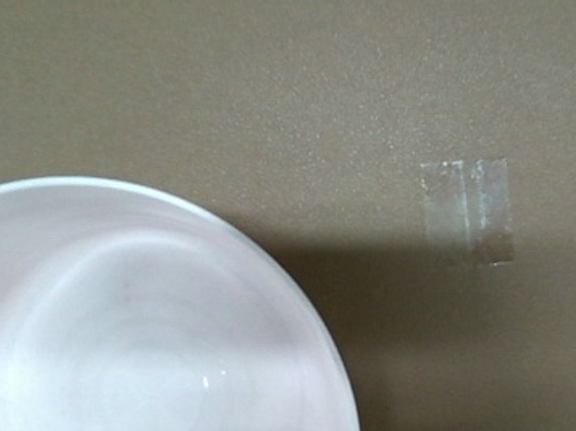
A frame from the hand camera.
**Question:** Direction check: does moving the small pale scrap @ (468, 215) to the white bowl @ (58, 333) mean going left or right in the image?
**Answer:** left

**Question:** width of the small pale scrap @ (468, 215) more than 1.3 centimetres?
**Answer:** yep

**Question:** In this photo, which way must the small pale scrap @ (468, 215) travel vertically to reach the white bowl @ (58, 333): up or down?
**Answer:** down

